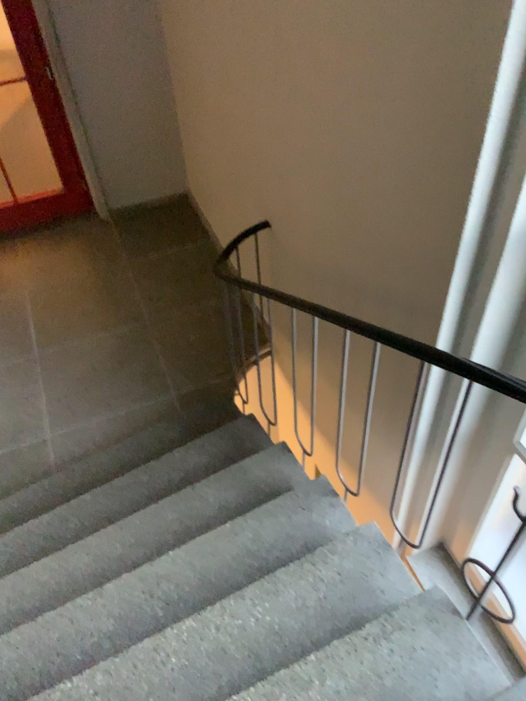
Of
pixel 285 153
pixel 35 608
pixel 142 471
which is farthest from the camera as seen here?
pixel 142 471

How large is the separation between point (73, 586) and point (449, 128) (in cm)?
200

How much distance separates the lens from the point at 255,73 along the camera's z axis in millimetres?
2557

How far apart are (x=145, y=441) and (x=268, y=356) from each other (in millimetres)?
1013

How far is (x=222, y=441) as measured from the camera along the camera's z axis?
9.54ft

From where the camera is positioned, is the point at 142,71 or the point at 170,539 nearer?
the point at 170,539

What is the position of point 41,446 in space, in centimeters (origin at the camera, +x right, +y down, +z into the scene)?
(-121, 57, 322)

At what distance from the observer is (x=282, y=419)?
2.65 metres

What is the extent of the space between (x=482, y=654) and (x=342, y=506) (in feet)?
2.36

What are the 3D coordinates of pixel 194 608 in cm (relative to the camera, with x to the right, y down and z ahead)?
(-23, 91, 201)

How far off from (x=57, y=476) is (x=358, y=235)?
1974mm

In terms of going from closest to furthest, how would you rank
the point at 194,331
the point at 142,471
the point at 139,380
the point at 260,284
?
1. the point at 142,471
2. the point at 260,284
3. the point at 139,380
4. the point at 194,331

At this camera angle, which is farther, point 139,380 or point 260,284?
point 139,380

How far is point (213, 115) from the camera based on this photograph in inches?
137

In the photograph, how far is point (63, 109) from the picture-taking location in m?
4.22

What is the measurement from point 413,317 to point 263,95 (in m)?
1.30

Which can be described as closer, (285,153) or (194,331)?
(285,153)

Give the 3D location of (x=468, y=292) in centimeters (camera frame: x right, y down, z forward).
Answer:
(57, -14, 162)

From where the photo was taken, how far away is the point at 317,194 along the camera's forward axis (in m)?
2.29

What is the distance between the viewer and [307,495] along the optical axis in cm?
234

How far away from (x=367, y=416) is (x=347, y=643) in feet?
3.27

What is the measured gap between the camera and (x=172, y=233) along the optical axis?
457cm

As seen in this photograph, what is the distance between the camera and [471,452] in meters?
2.14
